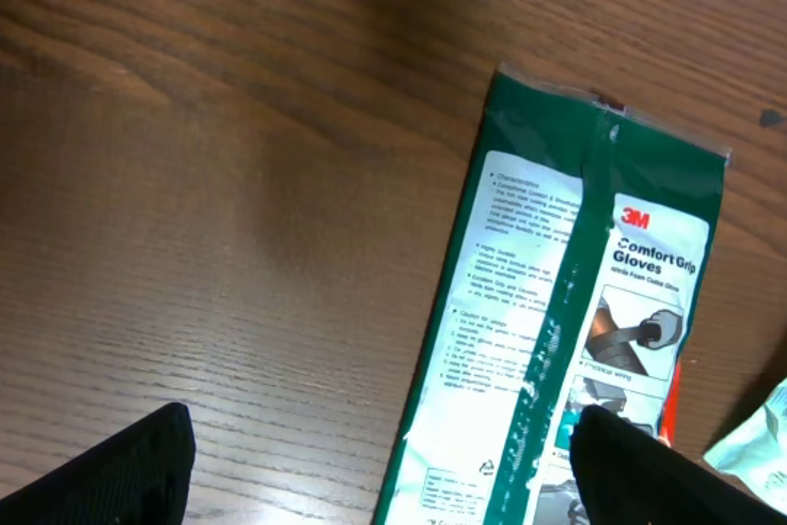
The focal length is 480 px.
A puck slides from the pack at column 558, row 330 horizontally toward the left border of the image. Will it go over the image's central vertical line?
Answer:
Yes
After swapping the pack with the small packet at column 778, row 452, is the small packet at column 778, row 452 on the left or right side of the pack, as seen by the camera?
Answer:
Left
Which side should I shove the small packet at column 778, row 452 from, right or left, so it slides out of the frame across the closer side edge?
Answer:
Left
